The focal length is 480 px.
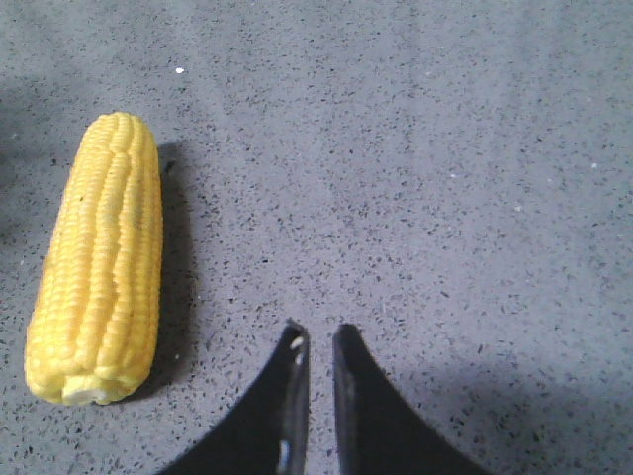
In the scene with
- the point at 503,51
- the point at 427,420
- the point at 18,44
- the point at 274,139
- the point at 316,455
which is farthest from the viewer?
the point at 18,44

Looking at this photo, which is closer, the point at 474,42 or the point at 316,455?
the point at 316,455

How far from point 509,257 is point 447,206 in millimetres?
41

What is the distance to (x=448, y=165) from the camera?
27.0 centimetres

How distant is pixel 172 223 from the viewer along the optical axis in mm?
271

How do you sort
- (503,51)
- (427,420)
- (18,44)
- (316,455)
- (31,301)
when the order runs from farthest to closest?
(18,44), (503,51), (31,301), (316,455), (427,420)

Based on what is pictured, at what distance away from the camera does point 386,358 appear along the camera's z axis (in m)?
0.21

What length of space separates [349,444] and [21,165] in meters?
0.31

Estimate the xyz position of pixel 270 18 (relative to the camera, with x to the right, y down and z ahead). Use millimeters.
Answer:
(-39, -163, 382)

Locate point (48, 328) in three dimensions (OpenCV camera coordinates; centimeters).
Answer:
(-10.3, 3.8, 18.5)

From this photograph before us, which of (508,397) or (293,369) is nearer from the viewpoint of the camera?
(293,369)

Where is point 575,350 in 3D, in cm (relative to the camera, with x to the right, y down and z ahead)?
(10.6, 5.1, 20.3)

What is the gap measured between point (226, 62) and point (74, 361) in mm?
244

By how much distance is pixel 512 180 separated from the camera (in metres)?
0.26

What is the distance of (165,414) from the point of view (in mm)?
208

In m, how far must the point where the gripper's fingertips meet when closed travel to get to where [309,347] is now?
0.10

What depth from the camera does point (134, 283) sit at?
0.20 meters

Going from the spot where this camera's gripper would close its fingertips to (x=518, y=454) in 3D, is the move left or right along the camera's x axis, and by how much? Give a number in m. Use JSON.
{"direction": "right", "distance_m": 0.074}

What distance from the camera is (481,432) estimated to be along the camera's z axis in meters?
0.19

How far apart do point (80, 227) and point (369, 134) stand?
16.6 centimetres

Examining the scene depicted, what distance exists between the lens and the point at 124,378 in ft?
0.63

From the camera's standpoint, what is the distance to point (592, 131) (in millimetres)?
272

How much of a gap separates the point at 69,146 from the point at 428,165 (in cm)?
23.1

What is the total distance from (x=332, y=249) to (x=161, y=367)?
9.7 centimetres

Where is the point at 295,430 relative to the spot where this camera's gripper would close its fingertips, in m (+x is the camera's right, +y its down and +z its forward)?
(-0.006, 0.012, -0.013)

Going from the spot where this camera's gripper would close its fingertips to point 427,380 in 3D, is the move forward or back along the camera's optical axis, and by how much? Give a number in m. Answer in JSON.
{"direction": "forward", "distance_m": 0.086}
